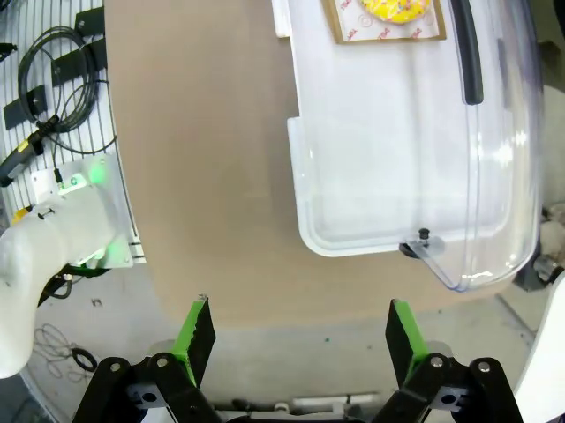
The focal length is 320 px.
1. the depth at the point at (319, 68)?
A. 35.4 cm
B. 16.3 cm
A
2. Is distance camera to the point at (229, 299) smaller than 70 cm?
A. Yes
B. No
A
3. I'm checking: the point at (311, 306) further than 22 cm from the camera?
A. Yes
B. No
A
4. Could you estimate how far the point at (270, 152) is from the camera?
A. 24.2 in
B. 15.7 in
B
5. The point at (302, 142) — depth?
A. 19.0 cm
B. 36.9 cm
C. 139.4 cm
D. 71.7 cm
B
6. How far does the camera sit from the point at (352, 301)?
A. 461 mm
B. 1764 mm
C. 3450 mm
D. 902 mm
A
